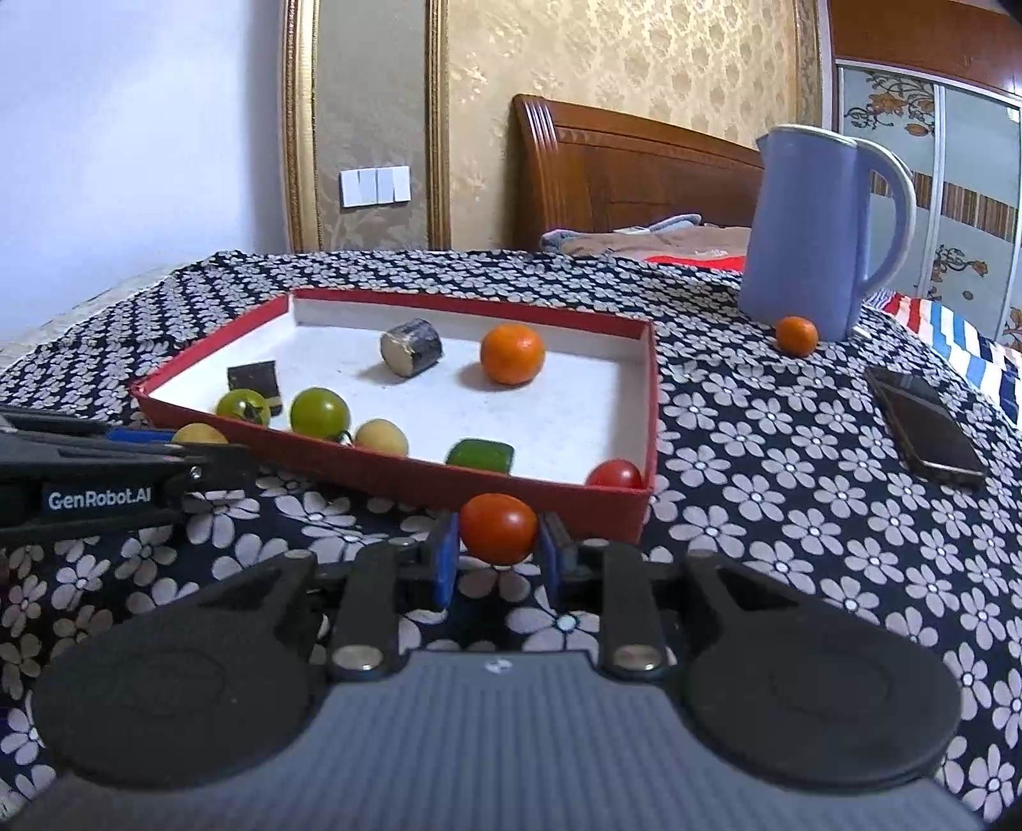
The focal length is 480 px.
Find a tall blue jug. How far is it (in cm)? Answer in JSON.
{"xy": [807, 261], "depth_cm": 41.3}
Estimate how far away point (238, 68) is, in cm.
79.6
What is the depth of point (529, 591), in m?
0.17
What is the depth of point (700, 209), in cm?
160.6
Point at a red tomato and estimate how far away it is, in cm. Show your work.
Location: (498, 526)
Opposite edges: (486, 562), (506, 494)
Size in the image = sqrt((506 - 486)^2 + (562 - 494)^2) = 71 px
Real size ≈ 2.1 cm
Depth = focal length * real size / size in the image = 480 * 2.1 / 71 = 14.2 cm
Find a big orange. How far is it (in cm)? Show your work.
Location: (512, 353)
Opposite edges: (480, 354), (545, 354)
Size in the image = 545 - 480 = 65 px
Real size ≈ 4.2 cm
Depth = focal length * real size / size in the image = 480 * 4.2 / 65 = 31.0 cm
